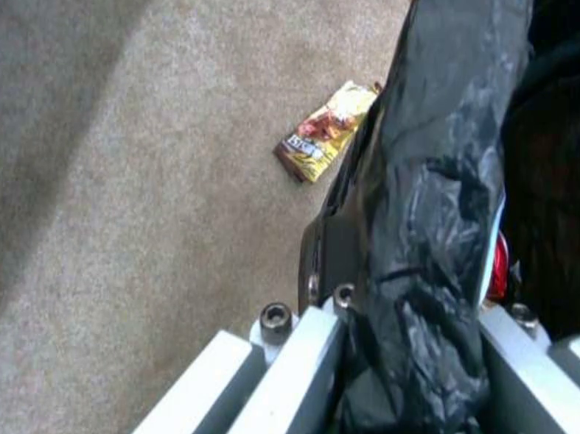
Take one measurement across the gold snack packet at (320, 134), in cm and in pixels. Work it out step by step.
True size ≈ 17.6 cm
Endpoints: (288, 171), (363, 87)
Size in the image = √((363 − 288)² + (171 − 87)²) = 113 px
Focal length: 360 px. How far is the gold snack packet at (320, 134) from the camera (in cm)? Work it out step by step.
Distance from the camera = focal length × true size ÷ size in the image = 360 × 17.6 ÷ 113 = 56.1 cm
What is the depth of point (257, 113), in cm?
54.5
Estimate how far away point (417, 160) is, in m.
0.075
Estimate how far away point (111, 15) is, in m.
0.500
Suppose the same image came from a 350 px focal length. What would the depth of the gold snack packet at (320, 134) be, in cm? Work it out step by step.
Distance from the camera = focal length × true size ÷ size in the image = 350 × 17.6 ÷ 113 = 54.5 cm
